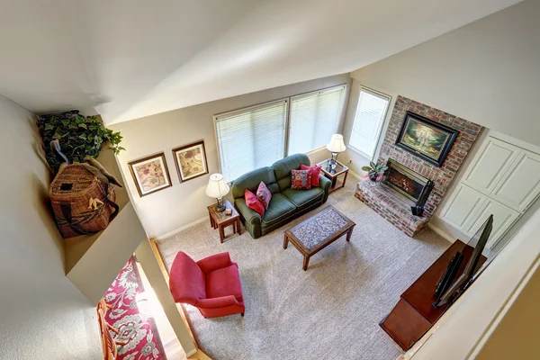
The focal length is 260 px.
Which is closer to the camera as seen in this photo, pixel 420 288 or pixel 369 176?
pixel 420 288

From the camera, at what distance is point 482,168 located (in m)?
3.89

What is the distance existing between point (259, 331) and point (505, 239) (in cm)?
378

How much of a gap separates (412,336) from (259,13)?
3551 mm

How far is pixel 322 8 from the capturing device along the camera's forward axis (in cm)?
154

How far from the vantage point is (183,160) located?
13.5 ft

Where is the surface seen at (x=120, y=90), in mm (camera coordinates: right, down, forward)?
(-1081, -646, 1889)

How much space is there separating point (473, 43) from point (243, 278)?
14.7 ft

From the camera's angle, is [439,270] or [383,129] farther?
[383,129]

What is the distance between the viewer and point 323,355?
324 cm

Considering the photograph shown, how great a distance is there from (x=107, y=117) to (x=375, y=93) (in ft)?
14.8

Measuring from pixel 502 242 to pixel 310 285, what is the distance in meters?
2.92

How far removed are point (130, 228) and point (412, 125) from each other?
4.61 meters

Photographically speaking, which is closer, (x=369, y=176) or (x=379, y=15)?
(x=379, y=15)

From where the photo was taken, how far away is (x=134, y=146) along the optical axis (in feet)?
11.8

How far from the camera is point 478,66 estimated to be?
3416 mm

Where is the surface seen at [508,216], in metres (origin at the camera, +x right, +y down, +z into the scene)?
(3.43, 0.52, 3.76)

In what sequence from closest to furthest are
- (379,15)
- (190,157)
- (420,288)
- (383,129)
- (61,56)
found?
1. (61,56)
2. (379,15)
3. (420,288)
4. (190,157)
5. (383,129)

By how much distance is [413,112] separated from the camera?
4508 millimetres

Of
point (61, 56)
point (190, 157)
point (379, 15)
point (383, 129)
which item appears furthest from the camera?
point (383, 129)

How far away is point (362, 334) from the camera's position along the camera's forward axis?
3430mm

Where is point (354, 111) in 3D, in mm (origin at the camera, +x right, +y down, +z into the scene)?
(1818, -1487, 5656)

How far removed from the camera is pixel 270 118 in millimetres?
4762
